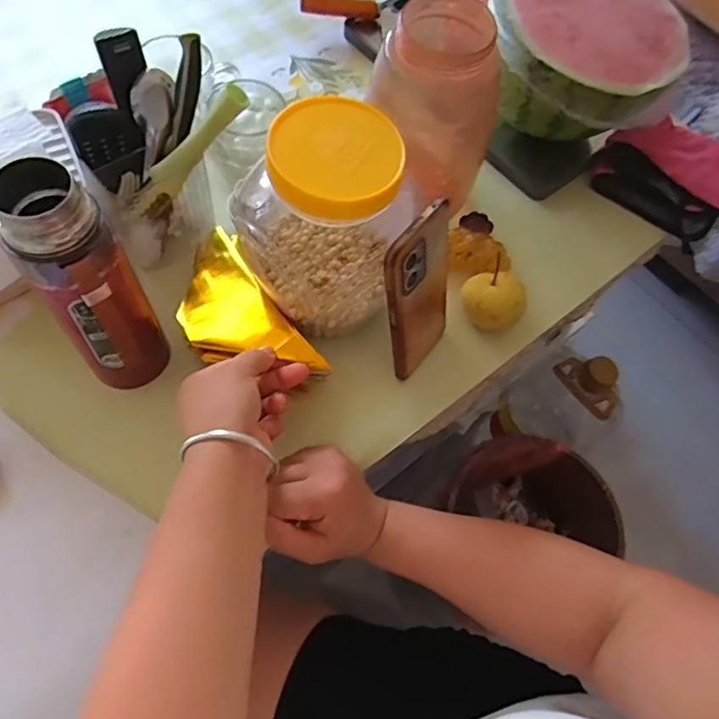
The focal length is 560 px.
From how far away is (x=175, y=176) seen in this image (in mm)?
491

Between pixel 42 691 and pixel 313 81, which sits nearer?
pixel 42 691

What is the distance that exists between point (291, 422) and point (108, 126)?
0.291 m

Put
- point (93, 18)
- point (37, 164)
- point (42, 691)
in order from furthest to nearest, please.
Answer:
point (93, 18) → point (42, 691) → point (37, 164)

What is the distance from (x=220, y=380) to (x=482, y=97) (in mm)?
324

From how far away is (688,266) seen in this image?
1115 millimetres

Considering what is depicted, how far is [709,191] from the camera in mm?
669

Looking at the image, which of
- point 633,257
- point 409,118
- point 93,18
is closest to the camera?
point 409,118

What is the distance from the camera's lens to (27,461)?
454 millimetres

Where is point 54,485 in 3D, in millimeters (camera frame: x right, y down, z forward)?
(-241, 100, 446)

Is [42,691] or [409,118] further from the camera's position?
[409,118]

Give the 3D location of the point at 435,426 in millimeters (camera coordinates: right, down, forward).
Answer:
(75, 67, 558)

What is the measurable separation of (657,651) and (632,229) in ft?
1.531

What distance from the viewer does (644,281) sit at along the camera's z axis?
1220mm

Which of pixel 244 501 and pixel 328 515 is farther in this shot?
pixel 328 515

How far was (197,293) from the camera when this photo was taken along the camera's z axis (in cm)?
53.2

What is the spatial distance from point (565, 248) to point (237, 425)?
444 millimetres

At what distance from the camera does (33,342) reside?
0.508m

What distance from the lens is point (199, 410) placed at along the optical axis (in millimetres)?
381

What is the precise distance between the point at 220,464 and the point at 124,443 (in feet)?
0.584

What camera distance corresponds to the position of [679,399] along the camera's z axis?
1.200m

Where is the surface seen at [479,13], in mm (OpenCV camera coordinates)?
(94, -271, 441)

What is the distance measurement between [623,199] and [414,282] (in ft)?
1.196
